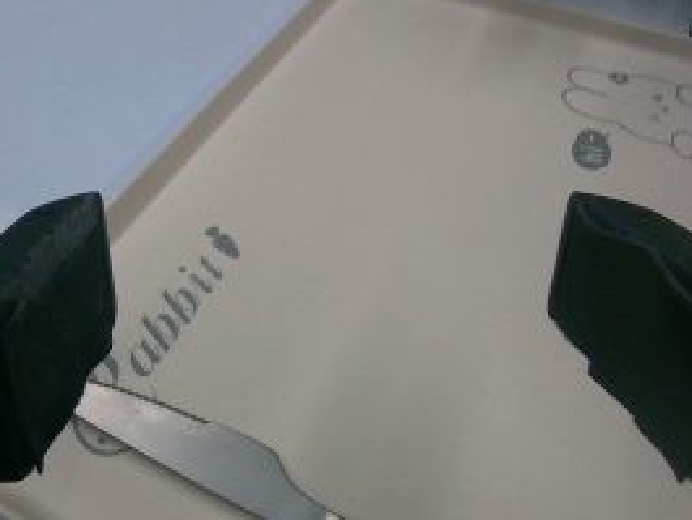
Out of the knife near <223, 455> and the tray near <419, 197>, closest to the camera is the knife.
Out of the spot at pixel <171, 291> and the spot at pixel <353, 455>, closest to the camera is the spot at pixel <353, 455>.
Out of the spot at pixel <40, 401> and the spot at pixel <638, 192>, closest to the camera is the spot at pixel <40, 401>.
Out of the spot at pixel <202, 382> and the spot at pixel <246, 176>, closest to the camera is the spot at pixel <202, 382>.
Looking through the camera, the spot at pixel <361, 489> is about 18.4 cm away.
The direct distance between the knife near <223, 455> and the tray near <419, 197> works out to 14.7 cm.
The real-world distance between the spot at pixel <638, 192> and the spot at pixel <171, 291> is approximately 22.6 cm.
